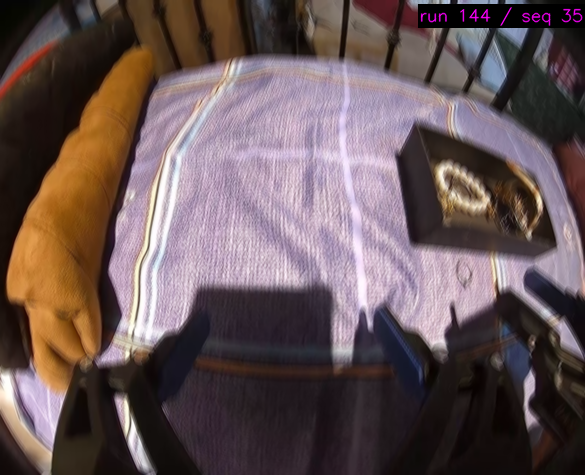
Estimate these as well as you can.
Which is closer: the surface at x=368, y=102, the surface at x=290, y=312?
surface at x=290, y=312
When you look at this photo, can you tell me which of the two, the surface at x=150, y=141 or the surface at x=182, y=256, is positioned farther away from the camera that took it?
surface at x=150, y=141
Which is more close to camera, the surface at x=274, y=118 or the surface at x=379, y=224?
surface at x=379, y=224
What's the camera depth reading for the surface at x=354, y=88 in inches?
8.6
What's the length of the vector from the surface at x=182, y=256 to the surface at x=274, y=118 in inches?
6.0
